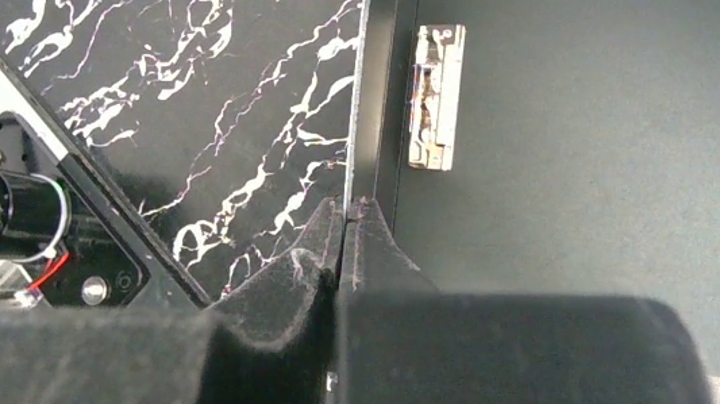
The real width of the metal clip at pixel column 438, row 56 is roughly 0.03 meters.
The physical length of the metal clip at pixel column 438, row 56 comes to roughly 0.10 meters.
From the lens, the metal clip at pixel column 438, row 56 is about 0.40 meters away.
